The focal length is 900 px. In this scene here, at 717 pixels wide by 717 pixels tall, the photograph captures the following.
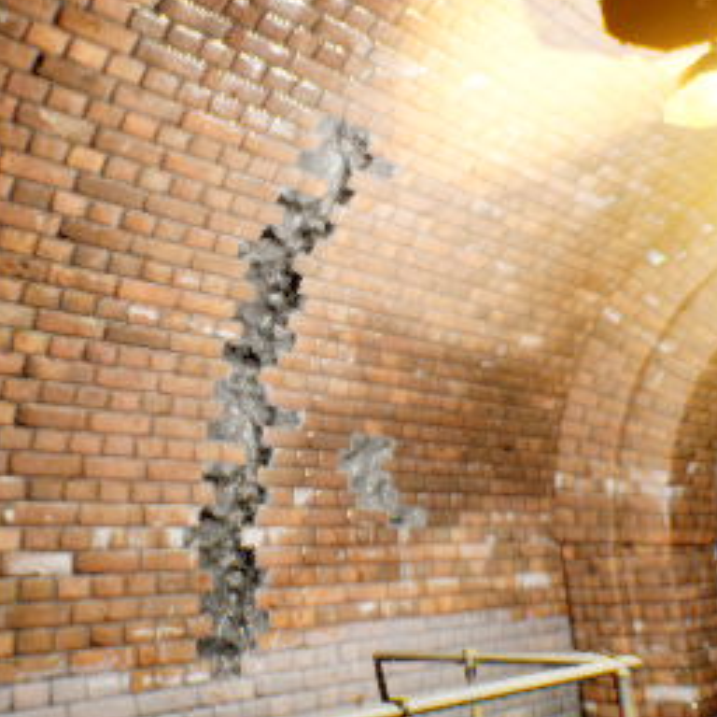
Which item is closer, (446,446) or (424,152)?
(424,152)

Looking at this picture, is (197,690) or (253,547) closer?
(197,690)

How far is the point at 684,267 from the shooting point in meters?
5.71

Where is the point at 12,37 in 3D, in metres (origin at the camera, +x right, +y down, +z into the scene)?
(-1.17, -1.08, 2.84)

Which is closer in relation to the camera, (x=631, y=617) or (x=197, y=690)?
(x=197, y=690)

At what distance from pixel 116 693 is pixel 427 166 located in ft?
8.83

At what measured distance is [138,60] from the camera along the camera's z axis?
10.3 ft

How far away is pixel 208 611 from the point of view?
13.0ft

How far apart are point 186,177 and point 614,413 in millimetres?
3480

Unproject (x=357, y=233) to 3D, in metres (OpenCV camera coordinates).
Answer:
(-0.03, -0.62, 4.32)

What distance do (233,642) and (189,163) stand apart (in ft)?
6.92

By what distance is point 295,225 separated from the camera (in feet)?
13.3

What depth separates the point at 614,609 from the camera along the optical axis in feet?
19.1

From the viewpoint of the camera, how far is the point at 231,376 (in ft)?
13.4

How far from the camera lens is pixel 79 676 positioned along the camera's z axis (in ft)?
11.4

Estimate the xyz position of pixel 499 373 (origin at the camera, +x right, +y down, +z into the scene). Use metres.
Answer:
(0.83, 0.07, 5.56)

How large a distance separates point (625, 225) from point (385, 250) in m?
1.85

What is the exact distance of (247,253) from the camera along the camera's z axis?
13.0 feet

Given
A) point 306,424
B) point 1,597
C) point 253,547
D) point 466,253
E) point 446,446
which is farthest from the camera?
point 446,446

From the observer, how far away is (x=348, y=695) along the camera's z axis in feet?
14.8

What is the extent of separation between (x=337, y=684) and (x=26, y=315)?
2.37 meters

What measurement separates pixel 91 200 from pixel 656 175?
3.38 m

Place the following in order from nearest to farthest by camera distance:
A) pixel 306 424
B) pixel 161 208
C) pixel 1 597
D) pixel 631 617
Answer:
pixel 1 597 → pixel 161 208 → pixel 306 424 → pixel 631 617
